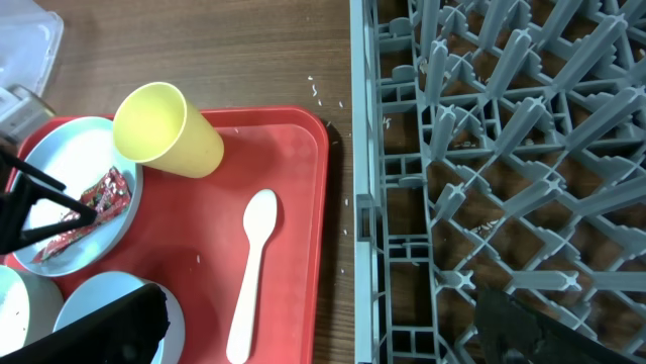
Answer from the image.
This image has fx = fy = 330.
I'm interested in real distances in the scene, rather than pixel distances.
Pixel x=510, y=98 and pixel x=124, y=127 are 13.6 in apart.
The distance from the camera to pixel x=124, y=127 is 11.5 in.
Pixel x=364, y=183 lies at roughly 8.0 in from the camera.
